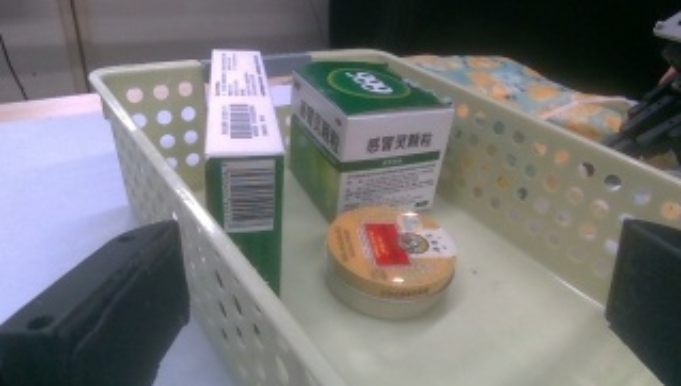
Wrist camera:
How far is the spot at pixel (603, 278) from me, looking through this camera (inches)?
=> 9.8
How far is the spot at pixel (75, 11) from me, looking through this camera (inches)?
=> 51.9
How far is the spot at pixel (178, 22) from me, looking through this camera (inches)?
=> 58.7
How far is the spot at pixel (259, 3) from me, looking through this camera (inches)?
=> 63.6
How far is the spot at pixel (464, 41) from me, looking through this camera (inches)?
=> 49.9
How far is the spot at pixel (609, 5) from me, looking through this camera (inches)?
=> 37.3
